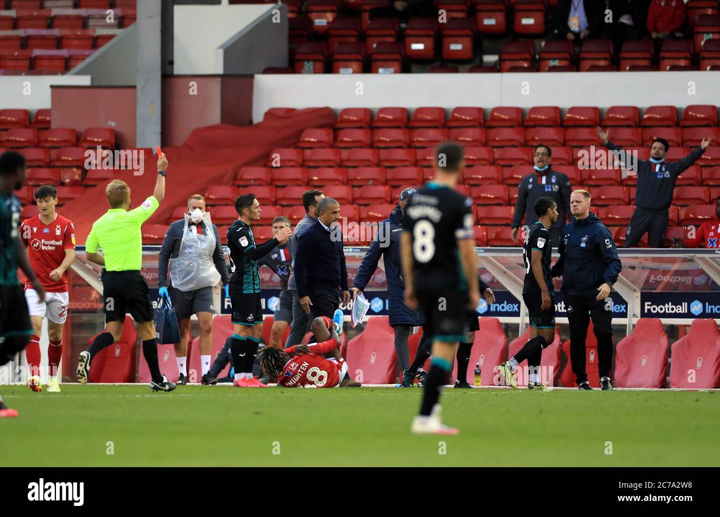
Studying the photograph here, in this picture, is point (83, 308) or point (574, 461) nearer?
point (574, 461)

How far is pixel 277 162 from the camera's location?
1933cm

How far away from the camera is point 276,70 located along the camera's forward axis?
72.4 ft

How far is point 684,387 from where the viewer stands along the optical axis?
12547mm

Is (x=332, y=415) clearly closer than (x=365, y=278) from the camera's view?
Yes

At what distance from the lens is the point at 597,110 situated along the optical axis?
64.4 feet

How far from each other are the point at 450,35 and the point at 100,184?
806 centimetres

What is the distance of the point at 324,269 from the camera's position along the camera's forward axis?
11.1 metres

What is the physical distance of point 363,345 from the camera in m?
13.7

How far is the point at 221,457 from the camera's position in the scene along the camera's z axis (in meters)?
5.27

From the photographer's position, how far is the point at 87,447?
559 centimetres

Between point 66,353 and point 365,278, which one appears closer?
point 365,278

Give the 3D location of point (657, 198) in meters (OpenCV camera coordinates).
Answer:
(4.21, -0.84, 15.11)

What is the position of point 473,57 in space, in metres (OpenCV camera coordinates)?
(2.47, -4.37, 23.17)

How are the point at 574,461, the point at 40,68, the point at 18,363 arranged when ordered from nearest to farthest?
the point at 574,461 → the point at 18,363 → the point at 40,68

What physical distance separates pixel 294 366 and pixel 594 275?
3280mm

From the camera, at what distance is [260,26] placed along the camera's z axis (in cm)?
2244

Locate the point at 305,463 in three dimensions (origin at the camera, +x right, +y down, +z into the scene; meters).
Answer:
(-0.26, 0.97, 5.04)

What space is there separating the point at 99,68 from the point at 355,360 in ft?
40.0

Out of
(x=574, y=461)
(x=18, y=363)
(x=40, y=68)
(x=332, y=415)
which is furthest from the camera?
(x=40, y=68)

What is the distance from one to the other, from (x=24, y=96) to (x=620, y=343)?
1524 centimetres

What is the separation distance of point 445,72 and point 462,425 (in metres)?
15.3

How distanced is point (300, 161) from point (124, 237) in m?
9.79
